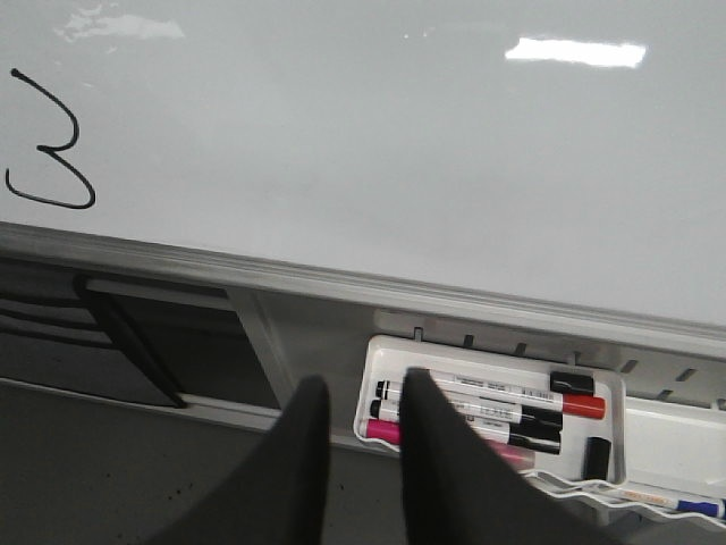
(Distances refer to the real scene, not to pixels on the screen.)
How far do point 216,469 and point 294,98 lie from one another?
98.2cm

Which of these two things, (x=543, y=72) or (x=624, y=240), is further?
(x=624, y=240)

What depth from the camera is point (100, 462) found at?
112.1 centimetres

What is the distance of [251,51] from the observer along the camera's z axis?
28.6cm

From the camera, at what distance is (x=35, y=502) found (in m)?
1.089

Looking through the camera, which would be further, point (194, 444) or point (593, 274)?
point (194, 444)

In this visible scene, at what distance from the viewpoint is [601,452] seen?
410mm

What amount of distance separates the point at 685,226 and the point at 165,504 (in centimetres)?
107.6

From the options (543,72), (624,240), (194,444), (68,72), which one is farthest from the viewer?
(194,444)

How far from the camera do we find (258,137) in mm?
304

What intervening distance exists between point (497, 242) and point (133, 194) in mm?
215

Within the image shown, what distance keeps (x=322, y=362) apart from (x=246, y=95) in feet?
0.951

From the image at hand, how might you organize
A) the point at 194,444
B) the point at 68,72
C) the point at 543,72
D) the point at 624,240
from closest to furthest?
the point at 543,72
the point at 624,240
the point at 68,72
the point at 194,444

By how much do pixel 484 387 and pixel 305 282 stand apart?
19.0 cm

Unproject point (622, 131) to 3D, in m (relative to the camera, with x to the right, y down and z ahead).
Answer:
(0.121, -0.062, 0.266)

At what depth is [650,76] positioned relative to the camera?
0.254 metres

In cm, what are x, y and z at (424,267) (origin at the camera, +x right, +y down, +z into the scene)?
(3.3, 0.4, 31.6)

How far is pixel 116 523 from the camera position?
106.0 cm

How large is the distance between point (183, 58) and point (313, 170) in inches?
3.50

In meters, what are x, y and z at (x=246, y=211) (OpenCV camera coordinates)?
(-0.070, -0.028, 0.323)

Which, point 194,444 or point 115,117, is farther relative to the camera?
point 194,444

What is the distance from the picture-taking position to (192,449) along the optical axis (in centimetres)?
112.2

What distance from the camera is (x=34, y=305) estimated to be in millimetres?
512
